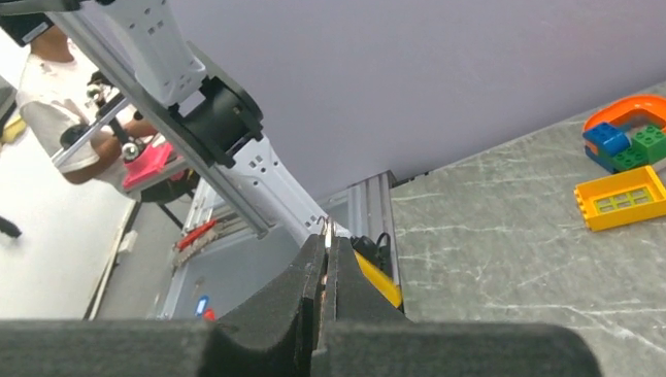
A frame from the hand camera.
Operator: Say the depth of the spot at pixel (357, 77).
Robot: 30.5 inches.
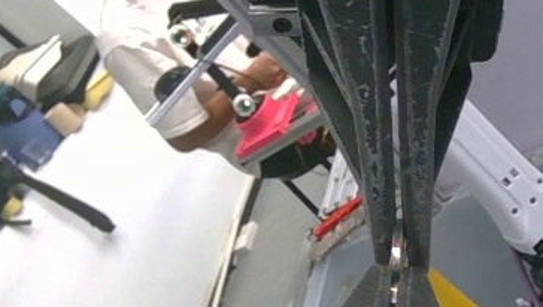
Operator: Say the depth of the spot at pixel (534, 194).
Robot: 20.5 inches.
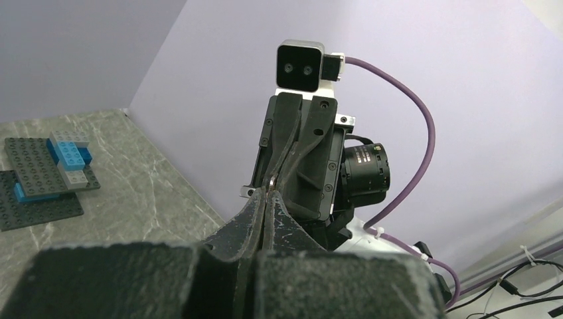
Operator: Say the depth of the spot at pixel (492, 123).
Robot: 24.5 inches.
